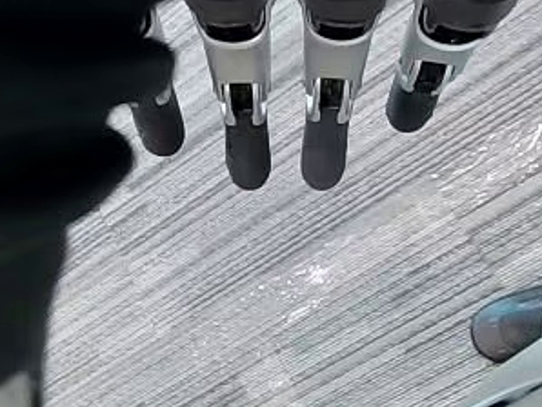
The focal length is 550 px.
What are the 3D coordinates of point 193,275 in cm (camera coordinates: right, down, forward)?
(-9.1, 8.5, 65.4)

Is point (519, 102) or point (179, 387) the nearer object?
point (519, 102)

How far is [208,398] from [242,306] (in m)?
0.115

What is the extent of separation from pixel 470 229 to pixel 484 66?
0.165m

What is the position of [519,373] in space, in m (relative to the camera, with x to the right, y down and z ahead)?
(0.088, 0.060, 0.193)

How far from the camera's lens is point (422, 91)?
0.508ft

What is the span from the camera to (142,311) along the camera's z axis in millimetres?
680

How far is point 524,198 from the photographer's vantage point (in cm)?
51.7

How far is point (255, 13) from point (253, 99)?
38mm

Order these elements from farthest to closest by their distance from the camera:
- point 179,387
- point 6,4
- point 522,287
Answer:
1. point 179,387
2. point 522,287
3. point 6,4

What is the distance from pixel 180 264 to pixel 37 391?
595 millimetres

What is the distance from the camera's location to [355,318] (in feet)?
1.885

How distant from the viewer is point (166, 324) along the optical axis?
0.665 meters

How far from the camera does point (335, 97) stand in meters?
0.147

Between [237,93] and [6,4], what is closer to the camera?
[6,4]

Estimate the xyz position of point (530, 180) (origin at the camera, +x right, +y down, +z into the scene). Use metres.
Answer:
(0.248, -0.022, 0.517)

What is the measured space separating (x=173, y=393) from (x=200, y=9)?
621 mm

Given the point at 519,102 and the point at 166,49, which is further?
the point at 519,102

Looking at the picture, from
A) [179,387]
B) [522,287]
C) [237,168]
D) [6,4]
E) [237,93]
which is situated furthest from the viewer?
[179,387]

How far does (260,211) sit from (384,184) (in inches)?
5.67

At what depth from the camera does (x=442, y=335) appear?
1.773ft

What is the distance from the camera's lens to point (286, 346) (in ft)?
1.980

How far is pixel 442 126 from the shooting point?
550 mm
